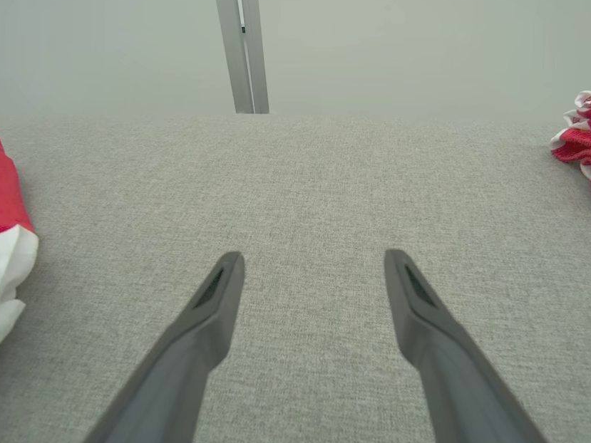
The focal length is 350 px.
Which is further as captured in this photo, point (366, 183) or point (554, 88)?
point (554, 88)

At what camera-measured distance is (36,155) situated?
33.9 cm

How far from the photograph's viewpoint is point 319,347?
166 mm

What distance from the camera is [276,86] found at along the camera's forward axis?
714mm

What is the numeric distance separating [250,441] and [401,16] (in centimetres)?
67.6

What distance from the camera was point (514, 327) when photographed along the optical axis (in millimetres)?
169

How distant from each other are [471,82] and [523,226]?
0.539 m

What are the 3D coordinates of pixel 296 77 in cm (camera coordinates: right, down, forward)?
(0.3, -28.2, 69.6)

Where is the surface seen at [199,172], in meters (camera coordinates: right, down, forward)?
(-0.079, -0.041, 0.292)

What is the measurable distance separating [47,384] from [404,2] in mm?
694

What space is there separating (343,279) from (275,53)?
599mm

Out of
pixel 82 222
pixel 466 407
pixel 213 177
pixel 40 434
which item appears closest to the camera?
pixel 466 407

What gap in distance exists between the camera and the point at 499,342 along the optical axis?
164 mm

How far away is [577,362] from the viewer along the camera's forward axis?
0.504 ft

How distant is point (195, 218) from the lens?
24.3 cm

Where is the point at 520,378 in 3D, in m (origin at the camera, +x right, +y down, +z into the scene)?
(0.100, 0.070, 0.151)

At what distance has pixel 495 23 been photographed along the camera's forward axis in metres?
0.594

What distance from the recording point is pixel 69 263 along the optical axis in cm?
21.6

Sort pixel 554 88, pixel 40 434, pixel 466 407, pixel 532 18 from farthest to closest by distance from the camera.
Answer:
pixel 554 88 → pixel 532 18 → pixel 40 434 → pixel 466 407

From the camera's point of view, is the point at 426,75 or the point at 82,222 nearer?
the point at 82,222

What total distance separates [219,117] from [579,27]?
2.069 feet

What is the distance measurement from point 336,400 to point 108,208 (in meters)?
0.208

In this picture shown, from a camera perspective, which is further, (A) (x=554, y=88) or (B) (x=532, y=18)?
(A) (x=554, y=88)
